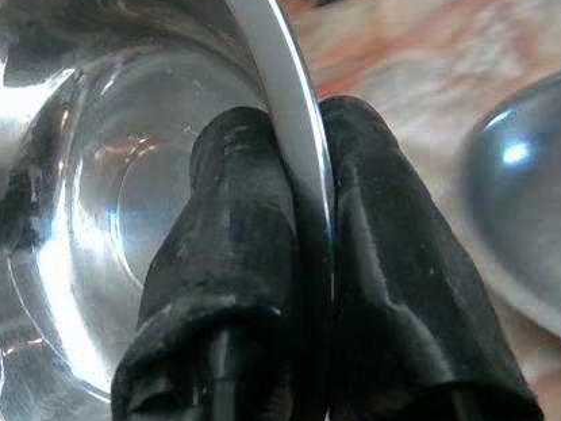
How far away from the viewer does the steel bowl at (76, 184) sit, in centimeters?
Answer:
15.0 centimeters
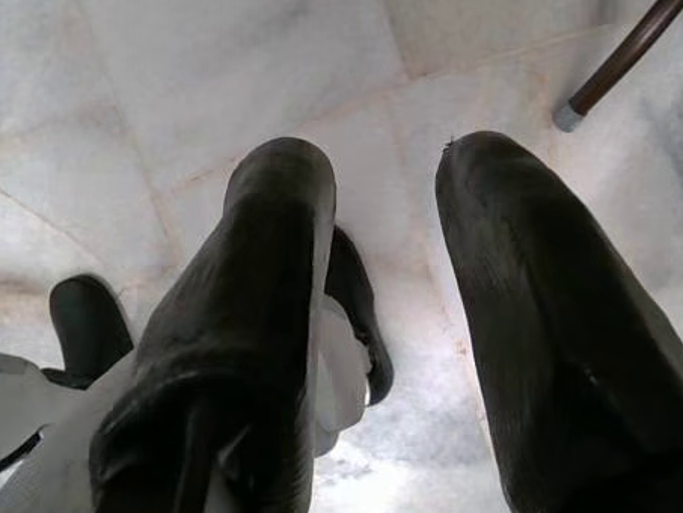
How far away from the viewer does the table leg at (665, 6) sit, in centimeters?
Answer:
47.6 centimeters
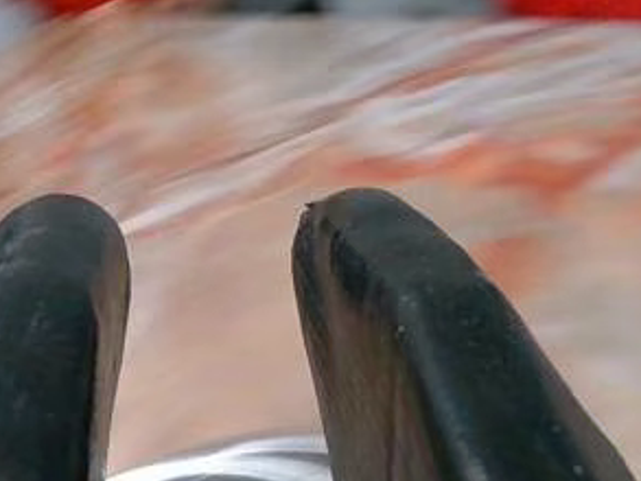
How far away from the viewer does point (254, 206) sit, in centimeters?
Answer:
44.8 centimeters
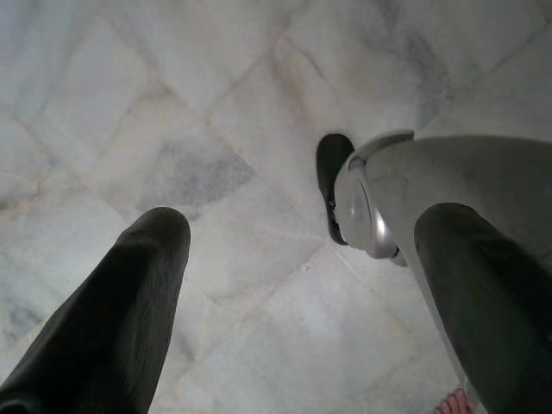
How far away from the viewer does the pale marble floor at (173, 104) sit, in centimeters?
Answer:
58.6 centimeters
